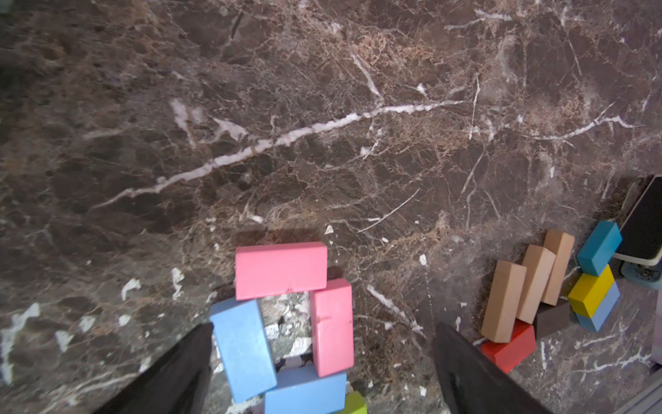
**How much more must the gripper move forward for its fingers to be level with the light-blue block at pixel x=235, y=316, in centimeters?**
3.7 centimeters.

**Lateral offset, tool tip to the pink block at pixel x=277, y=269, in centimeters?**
3.0 centimeters left.

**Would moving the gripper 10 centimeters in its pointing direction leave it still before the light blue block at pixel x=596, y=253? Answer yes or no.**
Yes.

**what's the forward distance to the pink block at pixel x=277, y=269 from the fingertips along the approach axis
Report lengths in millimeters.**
54 millimeters.

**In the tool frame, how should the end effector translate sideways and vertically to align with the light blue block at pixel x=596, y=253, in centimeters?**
32.1 centimeters right; 8.0 centimeters down.

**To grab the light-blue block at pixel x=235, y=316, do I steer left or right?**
Left.

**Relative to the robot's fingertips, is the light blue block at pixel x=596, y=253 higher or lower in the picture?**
Higher.

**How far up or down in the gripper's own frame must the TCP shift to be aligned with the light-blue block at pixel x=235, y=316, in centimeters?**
3.4 centimeters down.

